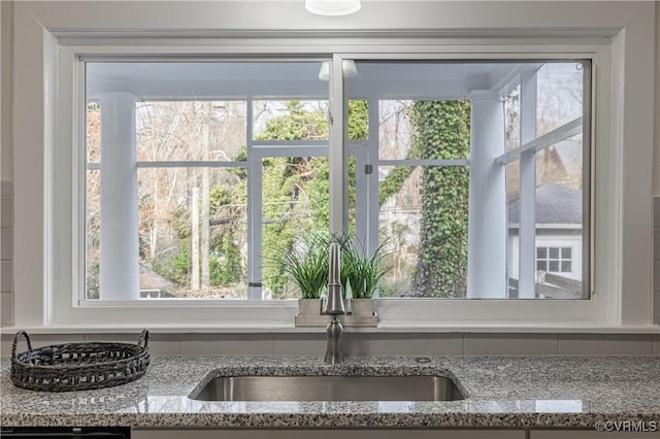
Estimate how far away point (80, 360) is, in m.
1.421
